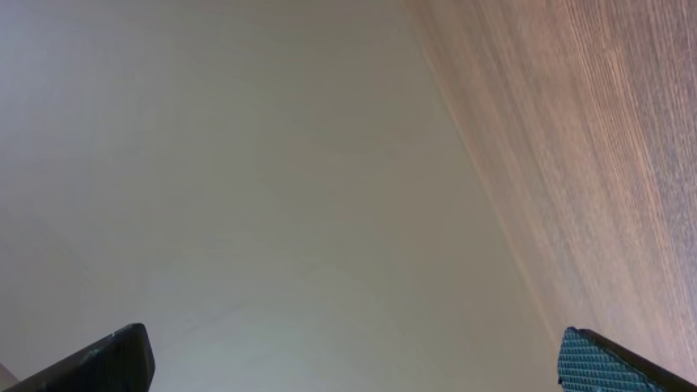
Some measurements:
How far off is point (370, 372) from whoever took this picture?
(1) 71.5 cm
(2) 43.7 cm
1
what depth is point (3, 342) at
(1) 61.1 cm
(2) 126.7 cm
1
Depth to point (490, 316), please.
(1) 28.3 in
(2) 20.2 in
1
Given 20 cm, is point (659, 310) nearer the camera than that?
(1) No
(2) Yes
1
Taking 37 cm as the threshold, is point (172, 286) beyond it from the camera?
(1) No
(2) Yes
2
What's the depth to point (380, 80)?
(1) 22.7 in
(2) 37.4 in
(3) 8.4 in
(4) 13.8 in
1
